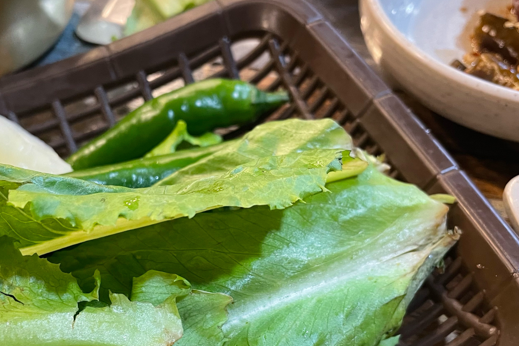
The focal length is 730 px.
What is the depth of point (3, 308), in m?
0.175
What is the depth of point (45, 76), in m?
0.270
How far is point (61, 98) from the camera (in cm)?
27.5
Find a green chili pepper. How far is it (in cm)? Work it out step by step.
Position in the image: (175, 108)
Opposite edges: (67, 159), (284, 91)
Span in pixels = sqrt((284 - 67)^2 + (159 - 91)^2) = 227 px
Physical span ≈ 8.5 cm
Depth = focal length * physical span / span in pixels = 730 * 8.5 / 227 = 27.3 cm
